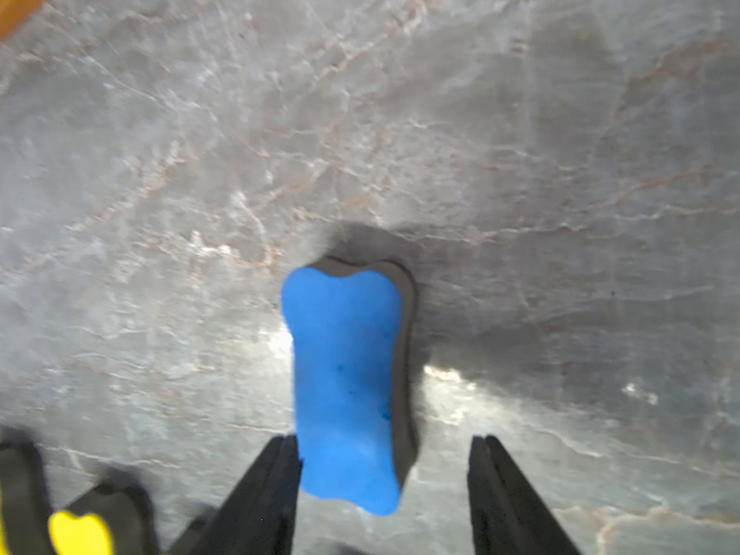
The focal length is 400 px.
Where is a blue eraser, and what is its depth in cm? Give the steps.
Position in the image: (347, 307)
Edges: (294, 387), (407, 387)
Size in pixels = 407 - 294 = 113 px
Actual size ≈ 3.3 cm
Distance from the camera = focal length * actual size / size in pixels = 400 * 3.3 / 113 = 11.7 cm
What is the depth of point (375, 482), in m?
0.114
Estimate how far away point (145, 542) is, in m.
0.182
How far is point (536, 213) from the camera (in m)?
0.112
